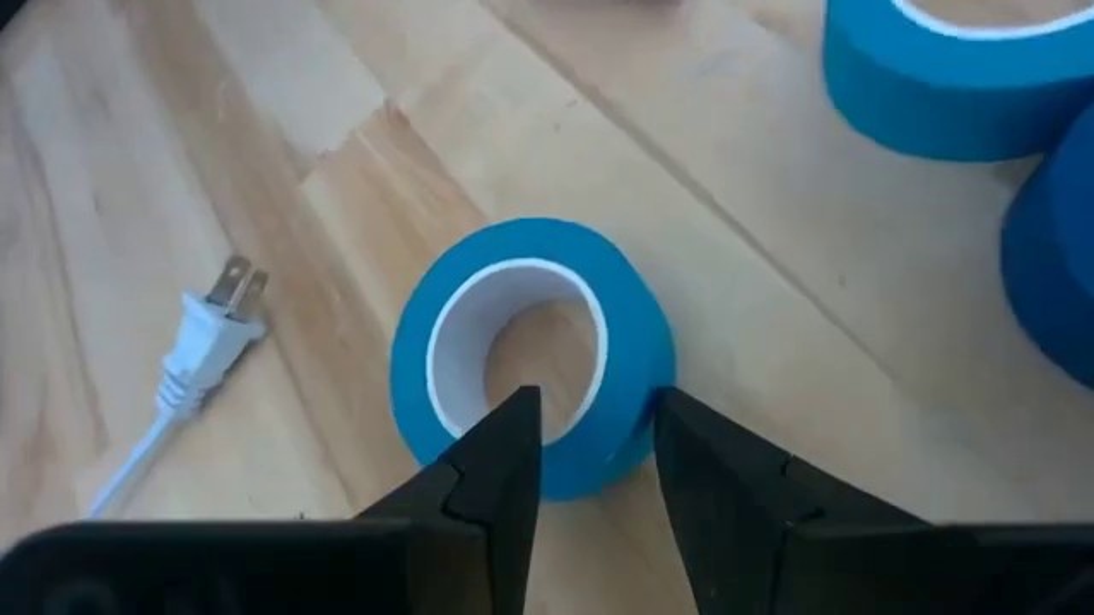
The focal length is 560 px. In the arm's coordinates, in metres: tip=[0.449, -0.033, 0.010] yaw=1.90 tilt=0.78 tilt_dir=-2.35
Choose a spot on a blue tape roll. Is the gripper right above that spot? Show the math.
Blue tape roll: at (534, 262)
Going straight down, the gripper lands at: (601, 409)
Gap right in the picture ≈ -0.013 m
Gap up in the picture ≈ 0.033 m
Picture right, in the arm's axes = (cos(yaw), sin(yaw)) = (cos(1.90), sin(1.90)) = (-0.323, 0.946)
Picture up, in the arm's axes = (-sin(yaw), cos(yaw)) = (-0.946, -0.323)
Move = gap right × picture right + gap up × picture up = -0.013 × (-0.323, 0.946) + 0.033 × (-0.946, -0.323) = (-0.027, -0.023) m
New position = tip + move = (0.449, -0.033) + (-0.027, -0.023) = (0.422, -0.056) m
Distance to move = √((-0.027)² + (-0.023)²) = 0.035 m
Lined up (within 0.02 m)? 0.035 ≥ 0.02, so no
